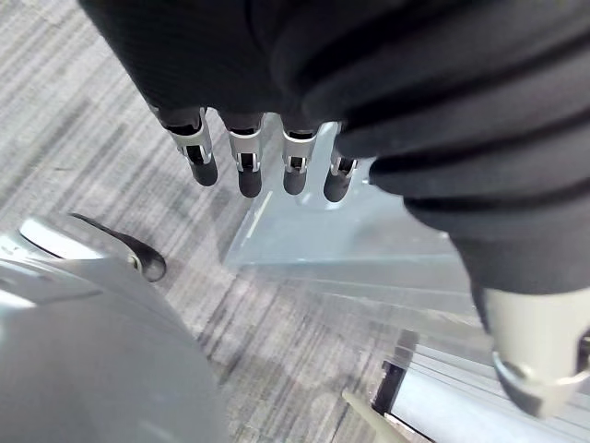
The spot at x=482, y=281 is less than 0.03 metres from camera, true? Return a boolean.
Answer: False
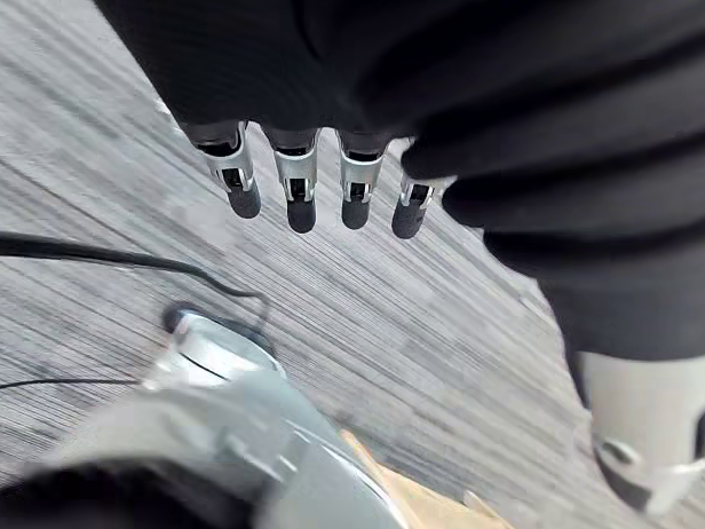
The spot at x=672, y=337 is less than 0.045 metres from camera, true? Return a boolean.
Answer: False
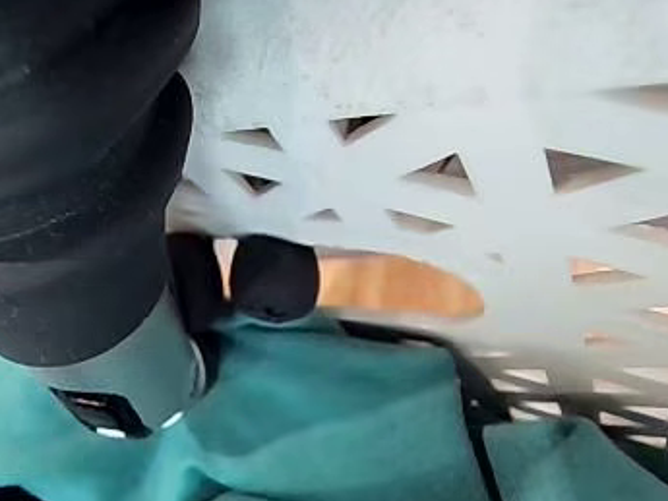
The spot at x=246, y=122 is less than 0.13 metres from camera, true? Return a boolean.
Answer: True
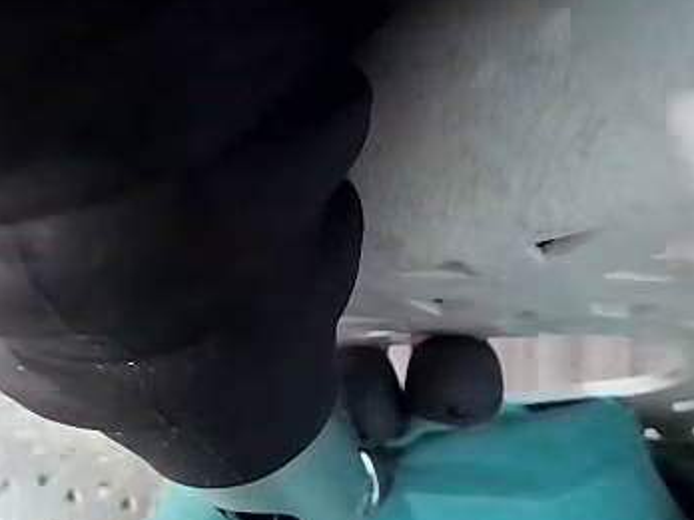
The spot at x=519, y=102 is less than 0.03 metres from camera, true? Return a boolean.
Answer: False
